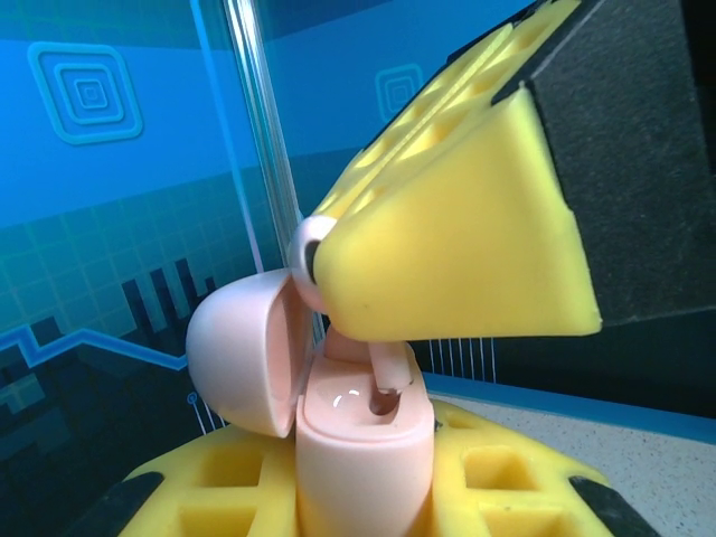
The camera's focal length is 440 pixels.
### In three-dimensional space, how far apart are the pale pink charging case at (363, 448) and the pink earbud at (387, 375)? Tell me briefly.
~1.3 cm

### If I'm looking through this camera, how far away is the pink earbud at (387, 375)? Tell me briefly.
Looks like 7.0 cm.

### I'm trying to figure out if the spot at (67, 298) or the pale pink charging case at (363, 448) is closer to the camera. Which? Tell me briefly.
Looks like the pale pink charging case at (363, 448).

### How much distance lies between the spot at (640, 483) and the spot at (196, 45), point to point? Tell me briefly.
The distance is about 83.8 cm.

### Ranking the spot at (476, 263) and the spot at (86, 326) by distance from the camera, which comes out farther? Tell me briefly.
The spot at (86, 326) is further.

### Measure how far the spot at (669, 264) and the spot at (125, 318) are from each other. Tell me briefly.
I'd say 63.6 cm.

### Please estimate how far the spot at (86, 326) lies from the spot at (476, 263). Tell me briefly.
My estimate is 60.5 cm.

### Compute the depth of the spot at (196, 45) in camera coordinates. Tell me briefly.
Roughly 66.2 cm.

